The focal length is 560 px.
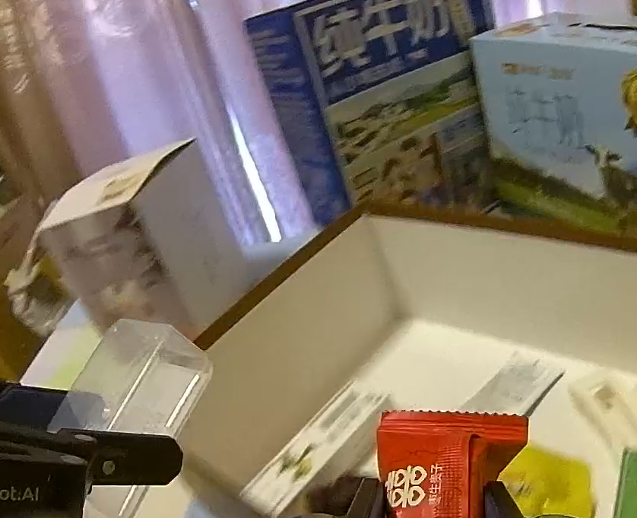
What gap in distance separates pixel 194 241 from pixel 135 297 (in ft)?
0.254

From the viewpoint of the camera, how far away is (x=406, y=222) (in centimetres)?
43.1

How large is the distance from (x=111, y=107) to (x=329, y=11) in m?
1.343

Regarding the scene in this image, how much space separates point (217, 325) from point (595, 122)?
1.095 feet

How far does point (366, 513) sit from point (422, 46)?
47.4 centimetres

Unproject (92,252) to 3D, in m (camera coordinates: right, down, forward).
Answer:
(-0.216, -0.013, 0.514)

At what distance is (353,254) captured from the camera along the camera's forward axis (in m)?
0.454

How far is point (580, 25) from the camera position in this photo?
452 mm

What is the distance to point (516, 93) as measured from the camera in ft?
1.615

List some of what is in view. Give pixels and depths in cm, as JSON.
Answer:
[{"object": "red snack packet", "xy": [445, 510], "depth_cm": 11.9}]

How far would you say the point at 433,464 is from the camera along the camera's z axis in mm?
129

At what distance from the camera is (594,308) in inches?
13.60

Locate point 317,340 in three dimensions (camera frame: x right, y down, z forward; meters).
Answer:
(-0.001, 0.062, 0.438)

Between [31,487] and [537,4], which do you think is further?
[537,4]

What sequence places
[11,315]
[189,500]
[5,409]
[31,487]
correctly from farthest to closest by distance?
[11,315] > [189,500] > [5,409] > [31,487]

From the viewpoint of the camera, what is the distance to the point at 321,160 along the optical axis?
20.16 inches

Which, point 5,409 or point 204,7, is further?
point 204,7

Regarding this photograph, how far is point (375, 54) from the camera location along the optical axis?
48.2 centimetres
